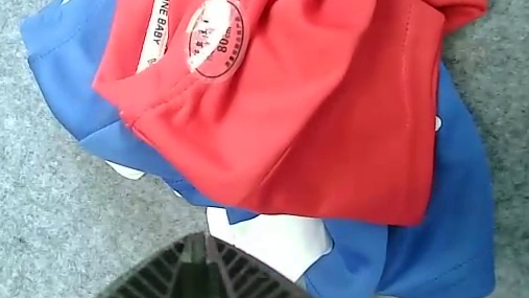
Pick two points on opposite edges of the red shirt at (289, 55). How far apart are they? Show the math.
True span ≈ 15.1 cm
Opposite edges: (110, 40), (436, 69)
Span in pixels = √((436 - 110)² + (69 - 40)²) = 327 px
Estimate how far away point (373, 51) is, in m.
0.21
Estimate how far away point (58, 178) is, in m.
0.31
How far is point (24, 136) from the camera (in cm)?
32.1
